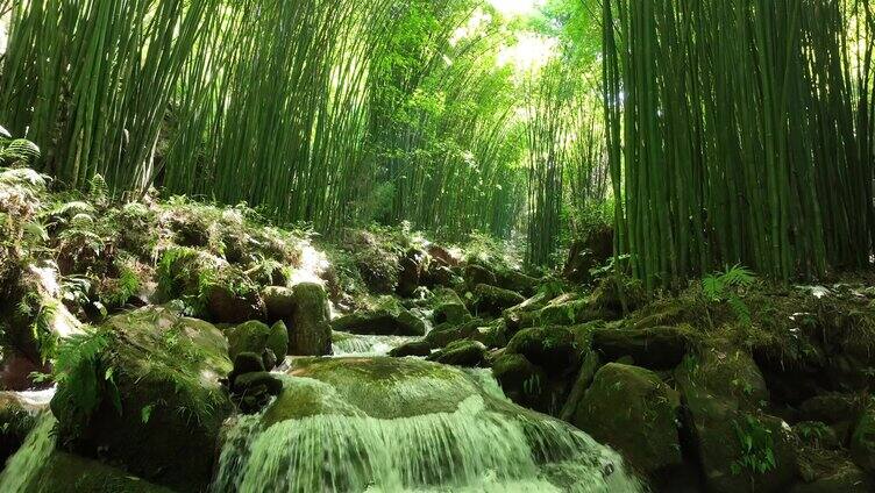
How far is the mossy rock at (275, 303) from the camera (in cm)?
413.7
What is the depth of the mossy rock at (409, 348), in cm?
402.3
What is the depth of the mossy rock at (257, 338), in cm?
341.4
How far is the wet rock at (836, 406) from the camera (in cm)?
239.3
